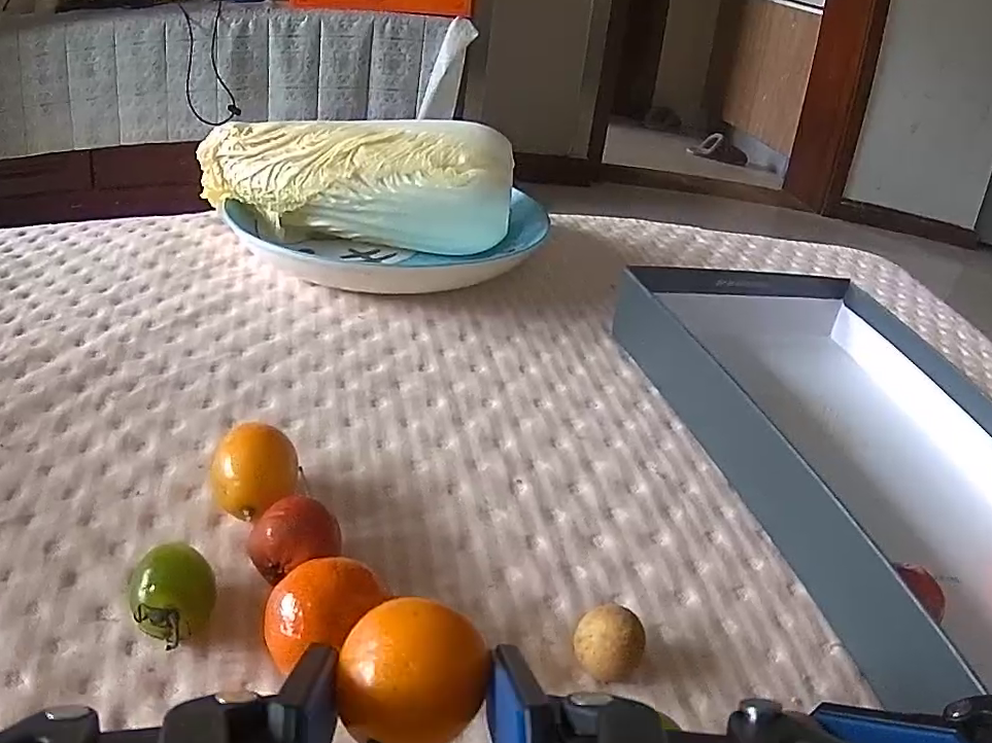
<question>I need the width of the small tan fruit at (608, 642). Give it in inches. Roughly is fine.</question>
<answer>1 inch</answer>
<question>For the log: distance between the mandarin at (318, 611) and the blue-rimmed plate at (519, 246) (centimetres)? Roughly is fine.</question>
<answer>31 centimetres</answer>
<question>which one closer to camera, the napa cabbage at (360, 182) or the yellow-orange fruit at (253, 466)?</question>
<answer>the yellow-orange fruit</answer>
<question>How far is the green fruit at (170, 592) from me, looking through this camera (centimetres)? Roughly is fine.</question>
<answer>22 centimetres</answer>
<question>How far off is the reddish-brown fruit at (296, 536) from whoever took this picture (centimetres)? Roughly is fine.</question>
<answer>24 centimetres</answer>
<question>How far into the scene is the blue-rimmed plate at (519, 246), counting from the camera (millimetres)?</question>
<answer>442 millimetres</answer>
